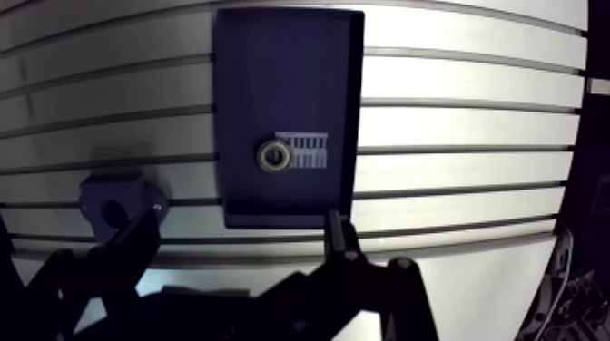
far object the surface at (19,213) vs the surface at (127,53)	The surface at (19,213)
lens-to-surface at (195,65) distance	30.7 centimeters
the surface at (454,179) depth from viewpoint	36.1 centimeters
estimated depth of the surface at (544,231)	39.8 centimeters
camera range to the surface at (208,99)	32.1 centimeters
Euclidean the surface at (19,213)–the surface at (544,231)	73.3 centimeters
